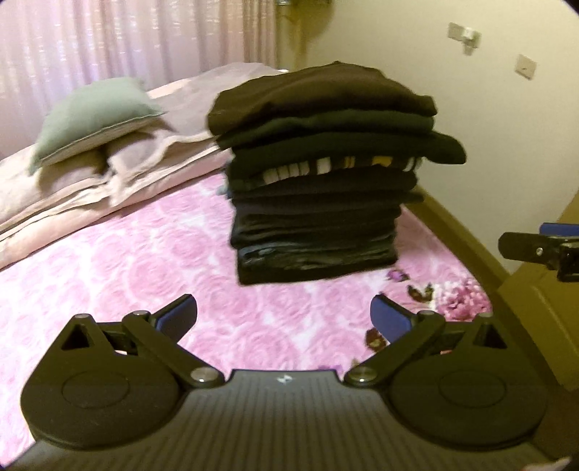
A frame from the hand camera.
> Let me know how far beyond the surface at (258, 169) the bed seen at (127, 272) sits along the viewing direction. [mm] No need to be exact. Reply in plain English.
The front-to-back separation from the surface at (258, 169) back to the bed seen at (127, 272) is 182 mm.
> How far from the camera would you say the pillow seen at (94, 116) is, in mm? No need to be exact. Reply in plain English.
Relative to the camera, the pillow seen at (94, 116) sits at a depth of 531 mm.
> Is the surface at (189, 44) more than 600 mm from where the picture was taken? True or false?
True
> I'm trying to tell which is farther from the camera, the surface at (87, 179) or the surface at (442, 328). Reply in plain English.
Seen from the camera, of the surface at (87, 179) and the surface at (442, 328) the further one is the surface at (87, 179).
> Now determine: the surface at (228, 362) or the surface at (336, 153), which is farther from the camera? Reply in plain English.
Between the surface at (336, 153) and the surface at (228, 362), the one that lies farther from the camera is the surface at (228, 362).
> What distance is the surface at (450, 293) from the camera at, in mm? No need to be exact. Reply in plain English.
The image puts the surface at (450, 293) at a depth of 540 mm.
